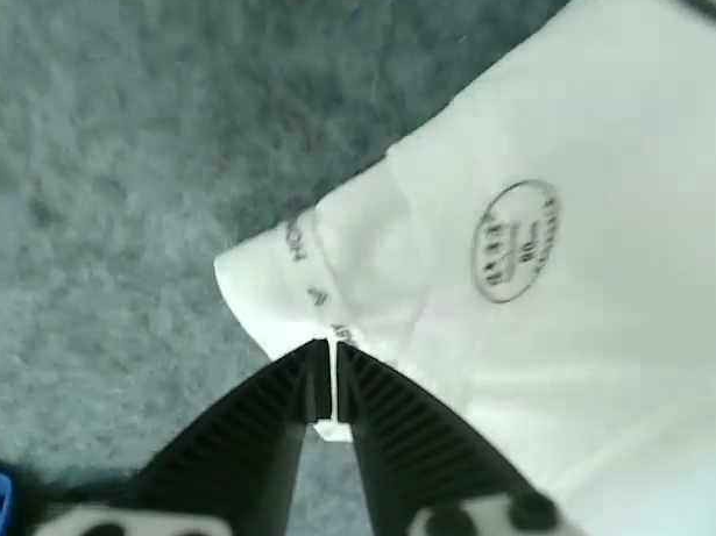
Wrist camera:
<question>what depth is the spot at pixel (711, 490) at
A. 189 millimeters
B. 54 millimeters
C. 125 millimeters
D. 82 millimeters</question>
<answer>A.</answer>
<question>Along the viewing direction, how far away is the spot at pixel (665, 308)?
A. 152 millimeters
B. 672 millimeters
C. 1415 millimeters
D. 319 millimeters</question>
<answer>A.</answer>
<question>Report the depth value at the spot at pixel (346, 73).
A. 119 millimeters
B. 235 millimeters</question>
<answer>A.</answer>
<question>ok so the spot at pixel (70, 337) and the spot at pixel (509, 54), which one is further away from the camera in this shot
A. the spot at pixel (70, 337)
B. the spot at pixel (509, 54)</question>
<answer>A.</answer>
